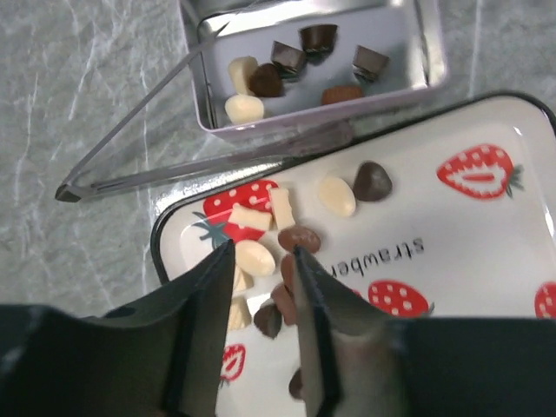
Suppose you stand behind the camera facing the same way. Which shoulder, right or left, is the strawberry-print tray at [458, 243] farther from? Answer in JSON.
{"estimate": "left"}

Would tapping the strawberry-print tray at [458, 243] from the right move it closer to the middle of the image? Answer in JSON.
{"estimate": "yes"}

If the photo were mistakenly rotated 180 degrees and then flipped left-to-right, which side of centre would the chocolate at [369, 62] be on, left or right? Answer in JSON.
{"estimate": "right"}

